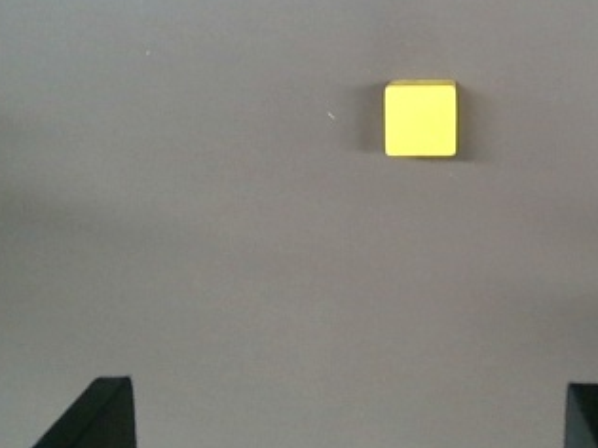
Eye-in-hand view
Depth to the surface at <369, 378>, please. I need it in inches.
24.2 inches.
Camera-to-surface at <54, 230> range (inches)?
24.9 inches.
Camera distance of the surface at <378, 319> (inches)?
23.6 inches.
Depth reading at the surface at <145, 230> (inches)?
24.3 inches.
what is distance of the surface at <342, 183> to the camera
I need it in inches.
22.6 inches.
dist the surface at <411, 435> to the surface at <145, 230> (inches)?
10.8 inches.
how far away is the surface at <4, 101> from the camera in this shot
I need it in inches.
24.0 inches.
